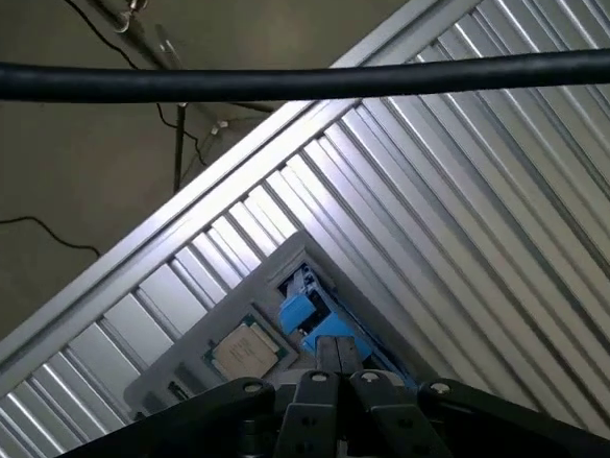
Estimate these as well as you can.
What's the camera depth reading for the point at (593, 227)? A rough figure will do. 34 cm
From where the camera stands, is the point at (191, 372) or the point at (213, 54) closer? the point at (191, 372)
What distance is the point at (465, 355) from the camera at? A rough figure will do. 34 cm
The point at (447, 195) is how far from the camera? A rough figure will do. 34 cm
